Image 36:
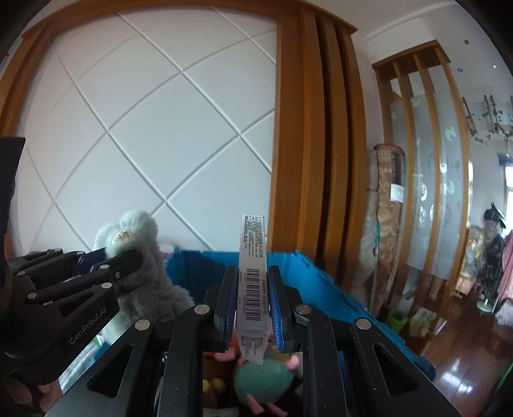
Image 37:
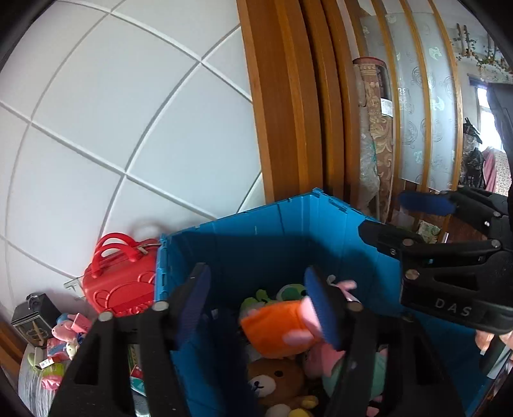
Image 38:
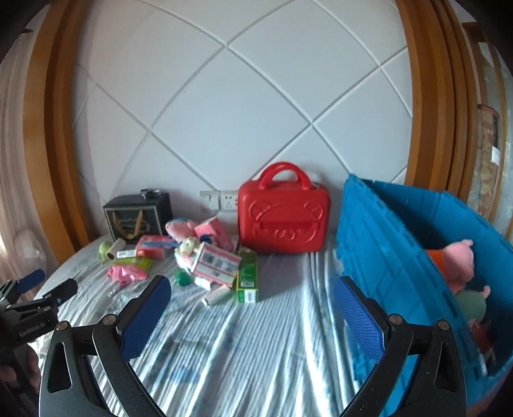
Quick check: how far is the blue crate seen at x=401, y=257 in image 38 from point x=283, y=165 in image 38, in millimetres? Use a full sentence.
A string stretched from the blue crate seen at x=401, y=257 in image 38 to point x=283, y=165 in image 38 would measure 431 mm.
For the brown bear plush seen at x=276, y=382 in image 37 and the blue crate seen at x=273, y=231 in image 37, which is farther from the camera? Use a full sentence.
Of the two, the brown bear plush seen at x=276, y=382 in image 37 and the blue crate seen at x=273, y=231 in image 37, the farther is the blue crate.
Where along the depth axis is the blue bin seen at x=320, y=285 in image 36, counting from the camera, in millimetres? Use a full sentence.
Measured from the camera, the blue bin seen at x=320, y=285 in image 36 is 426 mm away.
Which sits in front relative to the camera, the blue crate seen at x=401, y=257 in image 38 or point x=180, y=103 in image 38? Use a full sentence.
Looking at the blue crate seen at x=401, y=257 in image 38 and point x=180, y=103 in image 38, the camera sits closer to the blue crate seen at x=401, y=257 in image 38.
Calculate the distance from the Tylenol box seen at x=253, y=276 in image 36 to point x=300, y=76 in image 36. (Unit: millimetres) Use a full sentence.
The distance of the Tylenol box seen at x=253, y=276 in image 36 from point x=300, y=76 in image 36 is about 927 mm.
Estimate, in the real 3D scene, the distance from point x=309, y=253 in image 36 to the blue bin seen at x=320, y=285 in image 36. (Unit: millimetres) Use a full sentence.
The distance separating point x=309, y=253 in image 36 and the blue bin seen at x=320, y=285 in image 36 is roughly 385 mm.
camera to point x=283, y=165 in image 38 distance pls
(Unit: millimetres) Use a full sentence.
The z-distance from the camera to point x=283, y=165 in image 38 is 562 mm.
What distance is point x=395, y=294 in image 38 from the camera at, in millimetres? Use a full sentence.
The z-distance from the camera to point x=395, y=294 in image 38 is 187 mm.
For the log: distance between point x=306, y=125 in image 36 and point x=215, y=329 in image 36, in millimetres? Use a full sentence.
The 3D distance between point x=306, y=125 in image 36 and point x=215, y=329 in image 36 comes to 828 mm.
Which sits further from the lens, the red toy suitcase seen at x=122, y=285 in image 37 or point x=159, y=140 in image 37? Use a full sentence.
Comparing point x=159, y=140 in image 37 with the red toy suitcase seen at x=122, y=285 in image 37, the object at greater depth is point x=159, y=140 in image 37.
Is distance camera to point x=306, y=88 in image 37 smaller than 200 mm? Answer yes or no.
No.
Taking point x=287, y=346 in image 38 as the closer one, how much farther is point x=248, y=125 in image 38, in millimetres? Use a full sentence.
Along the viewing axis, point x=248, y=125 in image 38 lies beyond point x=287, y=346 in image 38 by 258 mm.
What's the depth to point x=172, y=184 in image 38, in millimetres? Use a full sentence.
The range from the camera to point x=172, y=184 in image 38 is 715 mm.
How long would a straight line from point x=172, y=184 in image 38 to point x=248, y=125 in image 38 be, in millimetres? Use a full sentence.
The actual distance between point x=172, y=184 in image 38 and point x=248, y=125 in image 38 is close to 359 mm.
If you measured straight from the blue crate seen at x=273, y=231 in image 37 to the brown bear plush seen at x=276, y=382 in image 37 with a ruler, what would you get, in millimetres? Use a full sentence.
The brown bear plush seen at x=276, y=382 in image 37 lies at a distance from the blue crate seen at x=273, y=231 in image 37 of about 344 mm.
